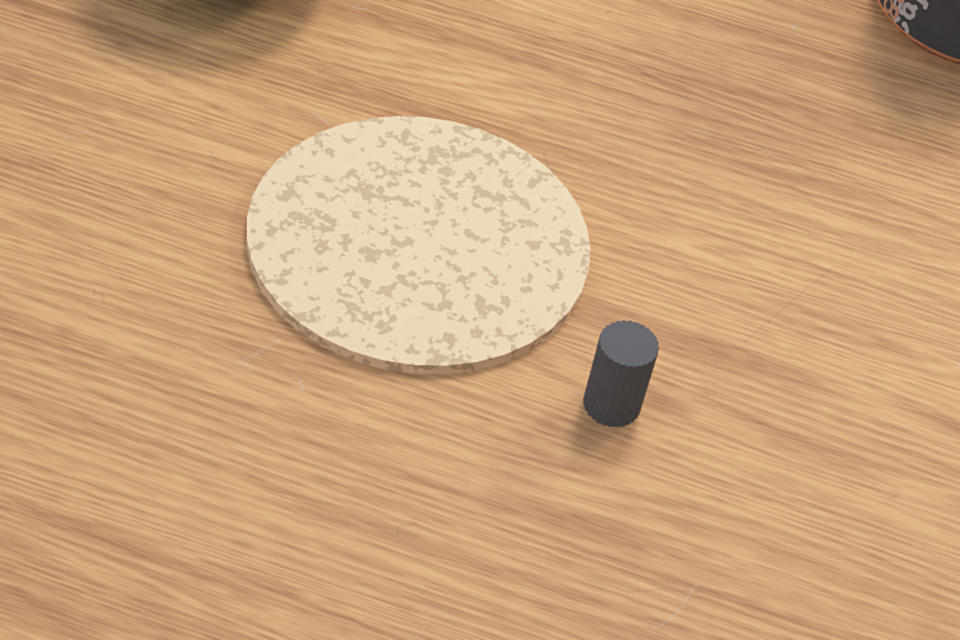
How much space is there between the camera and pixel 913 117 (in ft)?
1.986

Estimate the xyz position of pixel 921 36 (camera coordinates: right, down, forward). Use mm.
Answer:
(157, -101, 624)

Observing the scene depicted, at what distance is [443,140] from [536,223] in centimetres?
4.5

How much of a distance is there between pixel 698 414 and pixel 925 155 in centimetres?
14.9

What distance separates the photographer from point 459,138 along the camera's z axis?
564 millimetres

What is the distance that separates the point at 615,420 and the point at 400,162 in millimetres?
116

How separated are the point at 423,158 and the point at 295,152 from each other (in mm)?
40

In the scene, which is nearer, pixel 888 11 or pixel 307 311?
pixel 307 311

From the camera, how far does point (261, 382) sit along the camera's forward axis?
1.619 feet

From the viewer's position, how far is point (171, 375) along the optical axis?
49.1 centimetres

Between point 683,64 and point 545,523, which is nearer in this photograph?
point 545,523

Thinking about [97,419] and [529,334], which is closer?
[97,419]

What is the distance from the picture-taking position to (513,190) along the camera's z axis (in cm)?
55.1

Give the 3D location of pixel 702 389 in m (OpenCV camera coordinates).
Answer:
(0.065, 0.020, 0.512)

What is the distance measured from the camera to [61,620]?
0.436 metres

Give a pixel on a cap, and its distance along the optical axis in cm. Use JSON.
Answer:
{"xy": [620, 373], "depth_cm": 48.1}

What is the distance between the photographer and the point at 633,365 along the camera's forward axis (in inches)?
18.84

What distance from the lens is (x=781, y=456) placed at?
499mm
